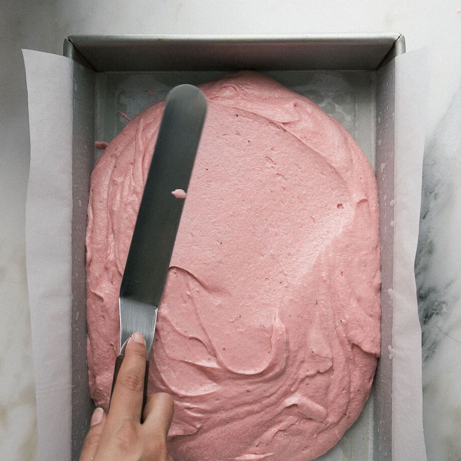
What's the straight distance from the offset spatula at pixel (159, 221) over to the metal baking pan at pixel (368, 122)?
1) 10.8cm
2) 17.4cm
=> 2
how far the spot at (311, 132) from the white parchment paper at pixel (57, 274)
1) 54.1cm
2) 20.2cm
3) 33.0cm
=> 2
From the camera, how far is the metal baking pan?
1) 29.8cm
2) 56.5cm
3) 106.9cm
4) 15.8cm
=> 2
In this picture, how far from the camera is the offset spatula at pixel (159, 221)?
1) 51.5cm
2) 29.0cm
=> 1
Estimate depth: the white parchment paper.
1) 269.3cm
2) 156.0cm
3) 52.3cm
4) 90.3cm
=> 3
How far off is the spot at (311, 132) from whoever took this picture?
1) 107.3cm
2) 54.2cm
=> 2
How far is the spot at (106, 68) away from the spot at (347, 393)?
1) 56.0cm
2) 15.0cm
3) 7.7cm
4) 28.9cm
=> 4
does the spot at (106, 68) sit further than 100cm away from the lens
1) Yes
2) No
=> 2
